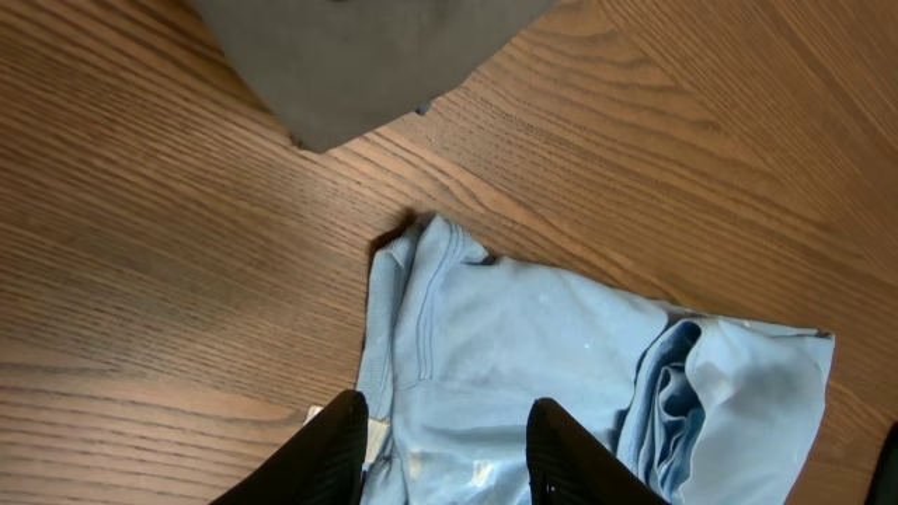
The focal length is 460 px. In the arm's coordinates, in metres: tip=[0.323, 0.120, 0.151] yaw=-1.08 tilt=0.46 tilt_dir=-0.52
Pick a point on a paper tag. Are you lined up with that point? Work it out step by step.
Paper tag: pixel (379, 427)
Spot straight below the gripper: (330, 253)
Gap right in the image ≈ 0.023 m
Gap up in the image ≈ -0.109 m
Image right, in the arm's axes = (cos(yaw), sin(yaw)) = (cos(-1.08), sin(-1.08)) = (0.471, -0.882)
Image up, in the arm's axes = (-sin(yaw), cos(yaw)) = (0.882, 0.471)
Move = gap right × image right + gap up × image up = 0.023 × (0.471, -0.882) + (-0.109) × (0.882, 0.471) = (-0.085, -0.072) m
Target = tip + move = (0.323, 0.120) + (-0.085, -0.072) = (0.238, 0.048) m
Length of the move = √((-0.085)² + (-0.072)²) = 0.111 m
Lined up (within 0.02 m)? 0.111 ≥ 0.02, so no
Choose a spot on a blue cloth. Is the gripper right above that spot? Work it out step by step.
Blue cloth: pixel (693, 387)
Spot straight below the gripper: (330, 253)
Gap right in the image ≈ 0.265 m
Gap up in the image ≈ -0.121 m
Image right, in the arm's axes = (cos(yaw), sin(yaw)) = (cos(-1.08), sin(-1.08)) = (0.471, -0.882)
Image up, in the arm's axes = (-sin(yaw), cos(yaw)) = (0.882, 0.471)
Move = gap right × image right + gap up × image up = 0.265 × (0.471, -0.882) + (-0.121) × (0.882, 0.471) = (0.018, -0.291) m
Target = tip + move = (0.323, 0.120) + (0.018, -0.291) = (0.341, -0.171) m
Length of the move = √(0.018² + (-0.291)²) = 0.292 m
Lined up (within 0.02 m)? 0.292 ≥ 0.02, so no
